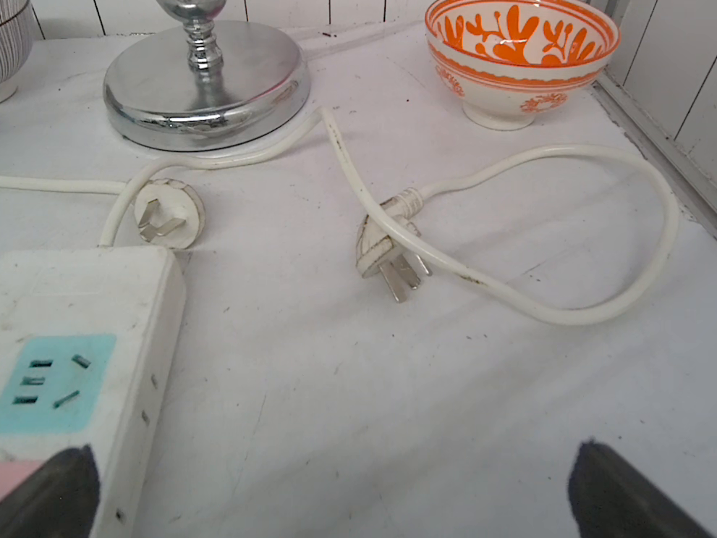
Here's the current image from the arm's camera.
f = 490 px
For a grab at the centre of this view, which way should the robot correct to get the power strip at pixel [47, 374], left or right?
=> Left
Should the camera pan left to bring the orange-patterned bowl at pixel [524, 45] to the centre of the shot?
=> No
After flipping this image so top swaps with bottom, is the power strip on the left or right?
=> Left
